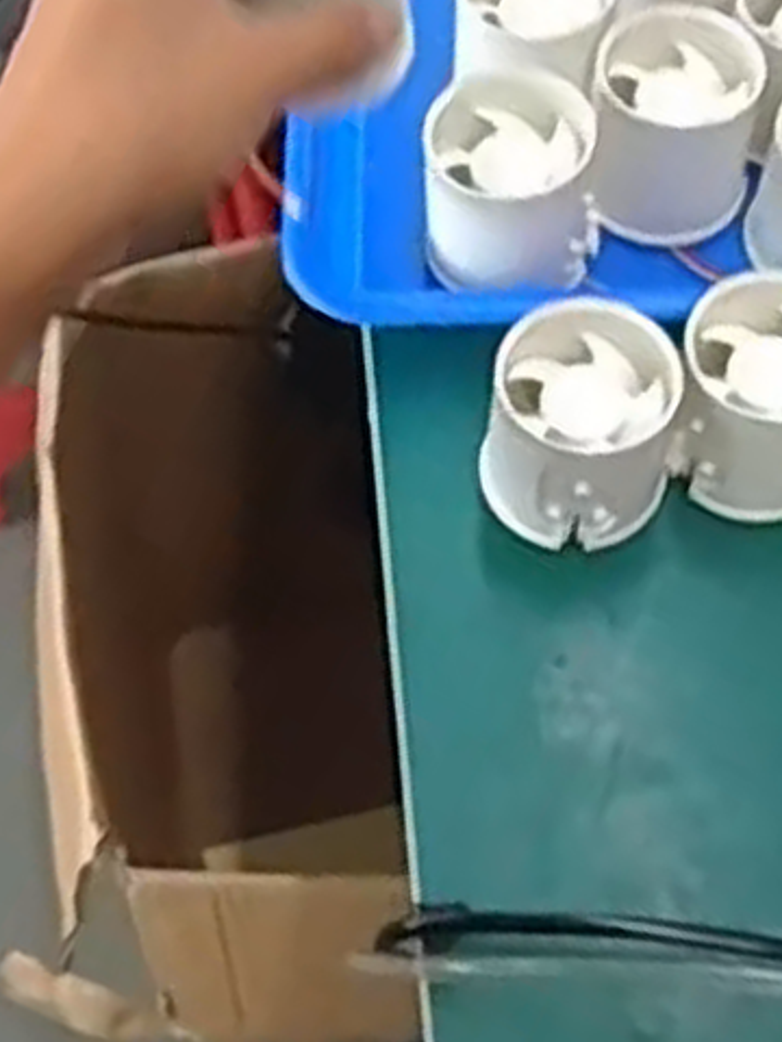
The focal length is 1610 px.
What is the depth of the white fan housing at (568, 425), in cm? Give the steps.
Opposite edges: (586, 297), (586, 552)
Physical size ≈ 7.4 cm
Size in pixels = 552 - 297 = 255 px
Depth = focal length · physical size / size in pixels = 1610 · 7.4 / 255 = 46.7 cm
